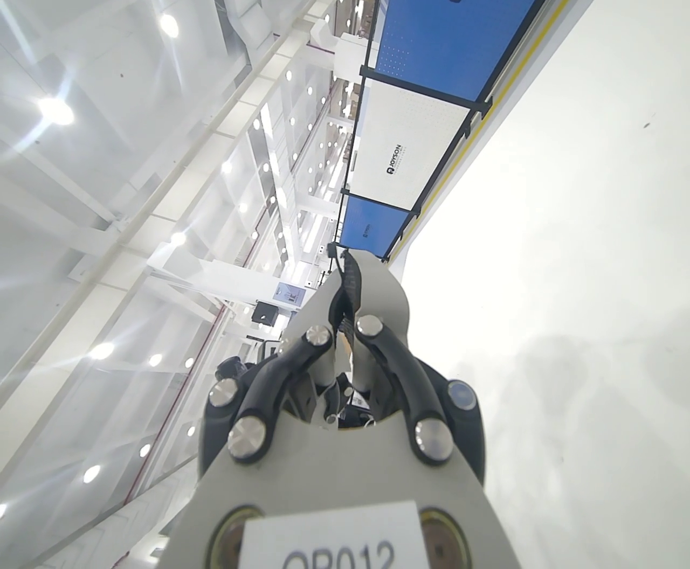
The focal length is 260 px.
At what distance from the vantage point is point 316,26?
7.78m

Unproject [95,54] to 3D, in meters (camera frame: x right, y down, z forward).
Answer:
(-4.509, -3.831, 4.177)

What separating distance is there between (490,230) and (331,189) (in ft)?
27.97

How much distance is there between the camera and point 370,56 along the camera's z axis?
198.0 cm

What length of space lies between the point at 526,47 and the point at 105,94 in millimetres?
6694

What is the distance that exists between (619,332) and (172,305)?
7.67m

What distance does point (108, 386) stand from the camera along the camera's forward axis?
514.4 centimetres

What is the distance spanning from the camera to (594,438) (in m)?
0.15

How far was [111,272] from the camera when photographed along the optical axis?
4816 mm

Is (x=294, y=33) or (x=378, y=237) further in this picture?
(x=294, y=33)

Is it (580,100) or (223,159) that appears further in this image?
(223,159)

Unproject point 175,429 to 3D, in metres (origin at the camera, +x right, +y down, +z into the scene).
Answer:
(-4.887, 4.439, 6.669)

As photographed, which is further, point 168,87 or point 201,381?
point 201,381

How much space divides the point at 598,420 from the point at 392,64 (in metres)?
2.53

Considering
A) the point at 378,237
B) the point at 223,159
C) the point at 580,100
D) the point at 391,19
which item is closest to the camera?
the point at 580,100

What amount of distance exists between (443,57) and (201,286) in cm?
589.2

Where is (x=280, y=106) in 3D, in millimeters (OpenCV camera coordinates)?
(-2108, -5021, 7311)

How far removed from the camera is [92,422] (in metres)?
5.02

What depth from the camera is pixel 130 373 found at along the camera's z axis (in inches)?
218.25

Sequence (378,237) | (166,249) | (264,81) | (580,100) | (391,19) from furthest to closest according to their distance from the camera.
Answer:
(264,81), (166,249), (378,237), (391,19), (580,100)

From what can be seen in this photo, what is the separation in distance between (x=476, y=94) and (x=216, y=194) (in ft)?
21.45

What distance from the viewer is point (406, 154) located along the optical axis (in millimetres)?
2555

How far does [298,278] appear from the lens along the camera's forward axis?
8.20 meters
